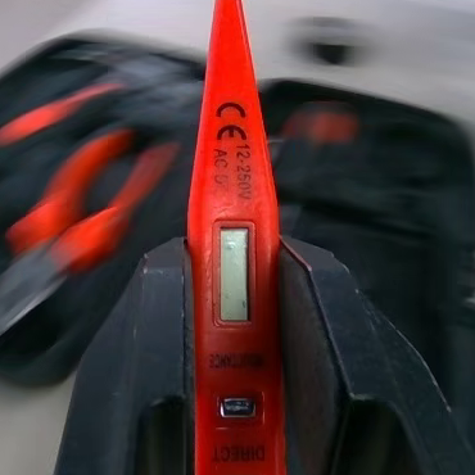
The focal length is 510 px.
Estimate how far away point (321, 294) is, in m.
0.07
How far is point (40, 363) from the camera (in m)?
0.19
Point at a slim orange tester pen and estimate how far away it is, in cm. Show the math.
Location: (233, 241)
Opposite edges: (188, 223), (277, 221)
Apparent span = sqrt((277 - 188)^2 + (223 - 221)^2) = 89 px
True span: about 1.6 cm
Depth = focal length * true span / apparent span = 510 * 1.6 / 89 = 9.2 cm
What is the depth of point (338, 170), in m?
0.27
